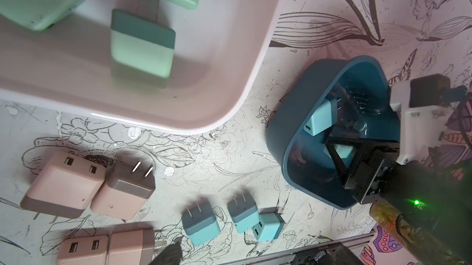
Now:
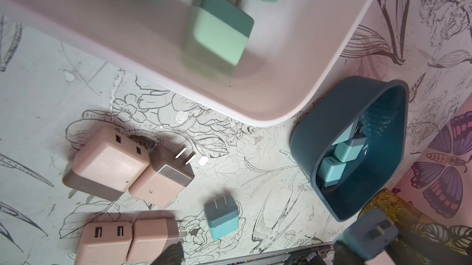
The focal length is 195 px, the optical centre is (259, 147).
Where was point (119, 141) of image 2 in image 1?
[70, 163]
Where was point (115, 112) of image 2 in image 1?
[65, 136]
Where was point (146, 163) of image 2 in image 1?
[99, 181]
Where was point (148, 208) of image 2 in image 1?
[123, 221]
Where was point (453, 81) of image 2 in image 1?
[458, 52]
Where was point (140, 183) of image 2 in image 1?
[99, 199]
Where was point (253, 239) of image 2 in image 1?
[247, 243]
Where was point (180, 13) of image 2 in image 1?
[103, 35]
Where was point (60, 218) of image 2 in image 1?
[38, 237]
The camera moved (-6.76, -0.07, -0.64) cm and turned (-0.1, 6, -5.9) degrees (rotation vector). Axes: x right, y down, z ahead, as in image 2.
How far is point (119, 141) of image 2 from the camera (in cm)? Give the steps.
In image 1: (70, 163)
Lens distortion: small
Corrected for the turn = (70, 163) rotated by (0.1, -6, 5.9) degrees = (25, 142)
Shift in x = 25 − 119 = -94 px
Pixels from centre = 25 − 259 = -234 px
Depth = (focal length × move right − pixels from centre × move ahead) ÷ shift = (195 × (-6.76) − (-234) × (-0.64)) ÷ (-94) = (-1318.2 − 149.76) ÷ (-94) = -1467.96 ÷ (-94) = 15.6 cm
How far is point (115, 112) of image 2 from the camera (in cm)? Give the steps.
In image 1: (65, 136)
Lens distortion: small
Corrected for the turn = (65, 136) rotated by (0.1, -6, 5.9) degrees = (22, 111)
Shift in x = 22 − 115 = -93 px
Pixels from centre = 22 − 259 = -237 px
Depth = (focal length × move right − pixels from centre × move ahead) ÷ shift = (195 × (-6.76) − (-237) × (-0.64)) ÷ (-93) = (-1318.2 − 151.68) ÷ (-93) = -1469.88 ÷ (-93) = 15.8 cm
